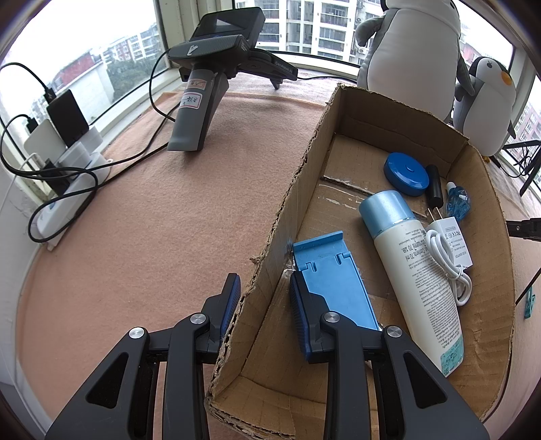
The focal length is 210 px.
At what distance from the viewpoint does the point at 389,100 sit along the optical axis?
0.151 metres

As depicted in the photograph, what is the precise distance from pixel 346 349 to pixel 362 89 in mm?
212

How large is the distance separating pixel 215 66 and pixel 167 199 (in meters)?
0.145

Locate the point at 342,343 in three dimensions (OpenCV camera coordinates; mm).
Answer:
(27, 42, 62)

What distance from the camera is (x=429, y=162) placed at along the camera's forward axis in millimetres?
170

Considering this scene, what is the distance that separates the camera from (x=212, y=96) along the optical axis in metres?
0.180

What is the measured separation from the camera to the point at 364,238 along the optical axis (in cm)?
14.2

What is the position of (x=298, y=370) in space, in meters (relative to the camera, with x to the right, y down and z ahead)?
(0.019, 0.085, 0.099)

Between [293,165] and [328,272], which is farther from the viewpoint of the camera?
[293,165]

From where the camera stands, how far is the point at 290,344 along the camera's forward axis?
107 millimetres

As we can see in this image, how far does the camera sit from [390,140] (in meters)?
0.180

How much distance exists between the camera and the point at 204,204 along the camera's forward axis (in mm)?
164

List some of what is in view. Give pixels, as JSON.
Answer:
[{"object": "cardboard box", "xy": [298, 190]}]

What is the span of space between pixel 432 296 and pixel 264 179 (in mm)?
156

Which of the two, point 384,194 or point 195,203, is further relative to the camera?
point 195,203

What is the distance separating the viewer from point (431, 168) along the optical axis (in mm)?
159

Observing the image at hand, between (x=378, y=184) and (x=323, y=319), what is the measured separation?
0.466ft

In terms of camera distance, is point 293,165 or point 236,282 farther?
point 293,165
